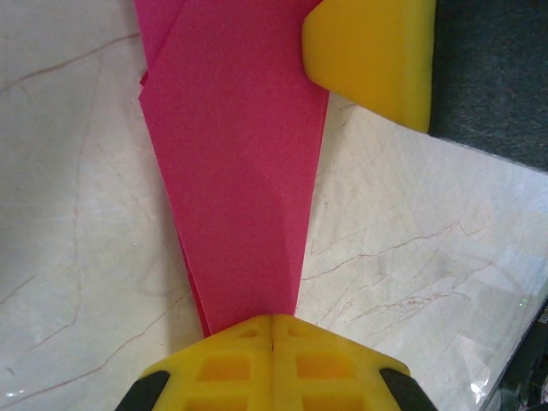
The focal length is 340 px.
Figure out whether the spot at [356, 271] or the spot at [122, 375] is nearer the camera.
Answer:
the spot at [122, 375]
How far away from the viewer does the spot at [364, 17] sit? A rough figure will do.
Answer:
around 6 centimetres
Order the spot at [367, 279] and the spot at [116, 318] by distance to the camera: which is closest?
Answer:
the spot at [116, 318]
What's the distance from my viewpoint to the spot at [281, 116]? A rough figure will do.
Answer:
around 8 centimetres
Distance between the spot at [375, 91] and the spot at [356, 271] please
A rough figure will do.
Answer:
around 7 centimetres
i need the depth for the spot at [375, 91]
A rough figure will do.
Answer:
around 7 centimetres
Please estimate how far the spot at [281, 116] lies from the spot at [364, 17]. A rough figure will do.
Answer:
around 3 centimetres
